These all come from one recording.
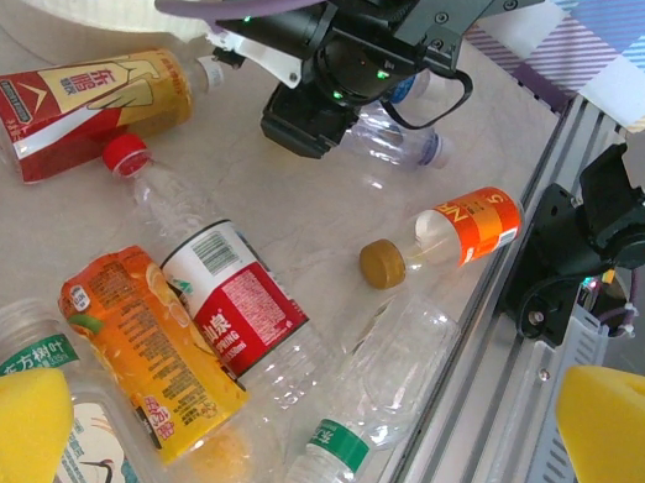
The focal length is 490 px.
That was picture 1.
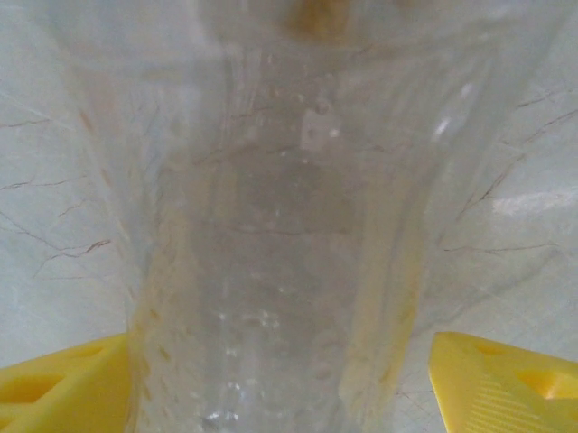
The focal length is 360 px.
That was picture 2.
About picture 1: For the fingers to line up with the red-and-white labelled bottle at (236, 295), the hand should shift 0.047 metres to the left.
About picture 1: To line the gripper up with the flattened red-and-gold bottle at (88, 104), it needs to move 0.155 metres to the left.
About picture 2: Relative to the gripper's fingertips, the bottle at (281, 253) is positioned 0.001 metres to the left, 0.020 metres up and 0.016 metres forward.
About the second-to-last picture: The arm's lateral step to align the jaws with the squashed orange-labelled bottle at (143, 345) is 0.096 metres to the left.
